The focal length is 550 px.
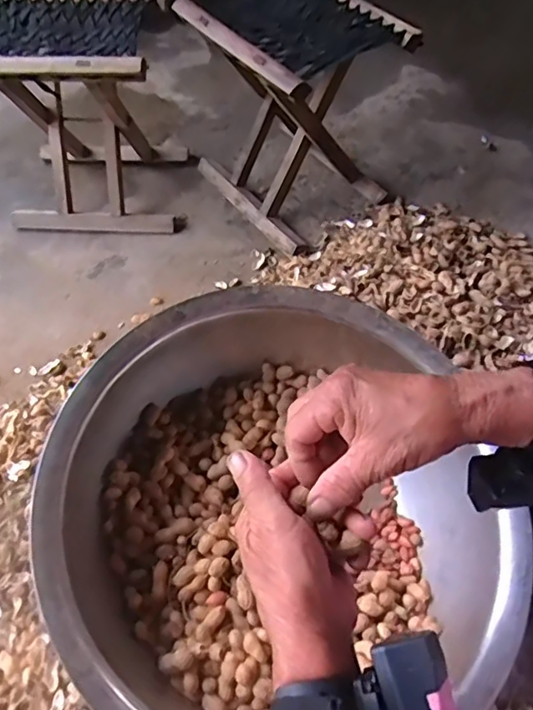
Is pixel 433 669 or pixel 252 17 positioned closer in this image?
pixel 433 669

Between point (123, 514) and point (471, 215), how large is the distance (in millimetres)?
775

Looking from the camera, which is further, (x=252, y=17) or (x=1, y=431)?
(x=252, y=17)

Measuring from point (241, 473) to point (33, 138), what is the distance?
106.9cm

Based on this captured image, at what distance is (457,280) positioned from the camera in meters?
0.803

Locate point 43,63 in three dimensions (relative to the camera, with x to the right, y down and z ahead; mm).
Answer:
(-309, -404, 737)

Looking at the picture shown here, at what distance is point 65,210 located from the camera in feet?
3.327

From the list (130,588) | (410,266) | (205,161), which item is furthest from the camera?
(205,161)

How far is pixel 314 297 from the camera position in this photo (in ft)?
2.012

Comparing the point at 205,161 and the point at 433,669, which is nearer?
the point at 433,669

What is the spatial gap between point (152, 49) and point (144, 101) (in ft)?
0.719

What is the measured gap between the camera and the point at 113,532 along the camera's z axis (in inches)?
22.15

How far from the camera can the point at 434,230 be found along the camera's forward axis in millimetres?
914

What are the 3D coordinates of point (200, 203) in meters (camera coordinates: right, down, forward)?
(-0.127, -0.294, 1.047)

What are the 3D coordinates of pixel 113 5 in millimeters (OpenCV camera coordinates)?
(-243, -553, 843)

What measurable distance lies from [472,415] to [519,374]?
1.48 inches

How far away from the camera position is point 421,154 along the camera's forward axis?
1.077 meters

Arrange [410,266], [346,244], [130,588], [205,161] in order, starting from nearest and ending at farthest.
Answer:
[130,588], [410,266], [346,244], [205,161]

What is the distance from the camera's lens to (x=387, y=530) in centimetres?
64.6

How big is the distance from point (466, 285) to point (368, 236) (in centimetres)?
18.7

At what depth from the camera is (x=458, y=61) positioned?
4.510 feet

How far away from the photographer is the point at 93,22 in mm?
830

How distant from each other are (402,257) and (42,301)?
60.5 centimetres
